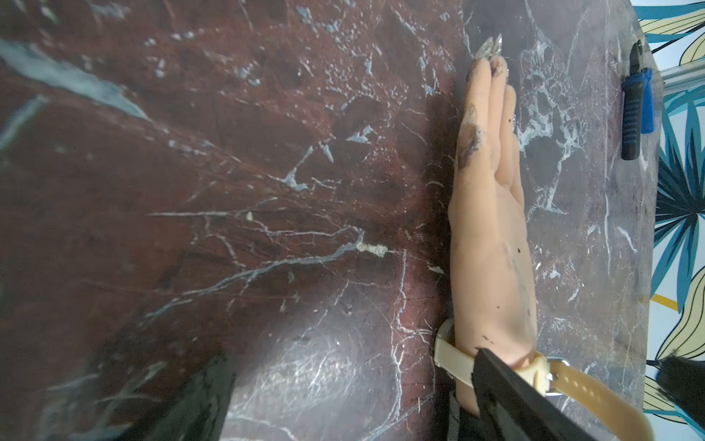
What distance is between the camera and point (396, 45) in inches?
5.49

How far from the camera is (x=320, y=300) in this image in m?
0.12

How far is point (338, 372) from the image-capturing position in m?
0.12

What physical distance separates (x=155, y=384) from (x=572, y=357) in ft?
1.29

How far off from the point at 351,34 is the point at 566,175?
0.28m

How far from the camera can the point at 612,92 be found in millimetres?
339

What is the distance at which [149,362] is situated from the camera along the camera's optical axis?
0.279 ft

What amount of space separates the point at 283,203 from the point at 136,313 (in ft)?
0.20

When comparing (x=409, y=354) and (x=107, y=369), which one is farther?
(x=409, y=354)

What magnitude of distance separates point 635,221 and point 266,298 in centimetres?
60.7

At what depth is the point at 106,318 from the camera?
79 millimetres

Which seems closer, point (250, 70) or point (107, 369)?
point (107, 369)

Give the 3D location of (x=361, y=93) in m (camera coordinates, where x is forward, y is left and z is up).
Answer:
(0.128, -0.006, 0.062)

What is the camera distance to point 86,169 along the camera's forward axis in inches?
3.00

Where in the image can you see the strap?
(595, 397)

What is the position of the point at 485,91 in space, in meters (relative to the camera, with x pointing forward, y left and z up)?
(0.144, -0.079, 0.070)

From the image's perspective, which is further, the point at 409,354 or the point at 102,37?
the point at 409,354

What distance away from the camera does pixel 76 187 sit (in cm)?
7.5
